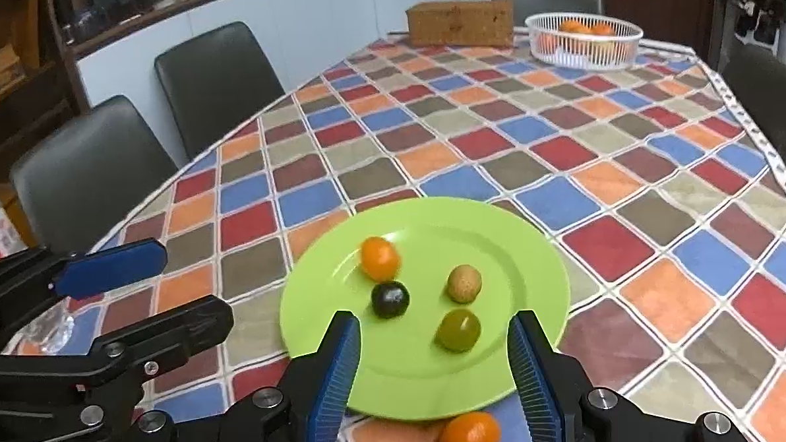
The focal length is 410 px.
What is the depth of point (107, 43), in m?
0.714
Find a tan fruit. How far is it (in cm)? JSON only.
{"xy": [465, 283], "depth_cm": 29.3}
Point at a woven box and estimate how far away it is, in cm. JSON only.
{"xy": [459, 22], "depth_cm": 88.6}
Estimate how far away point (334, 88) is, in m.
0.754
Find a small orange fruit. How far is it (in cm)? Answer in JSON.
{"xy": [380, 256], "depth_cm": 31.9}
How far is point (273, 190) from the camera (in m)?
0.469
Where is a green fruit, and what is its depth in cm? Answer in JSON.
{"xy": [458, 329], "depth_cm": 26.1}
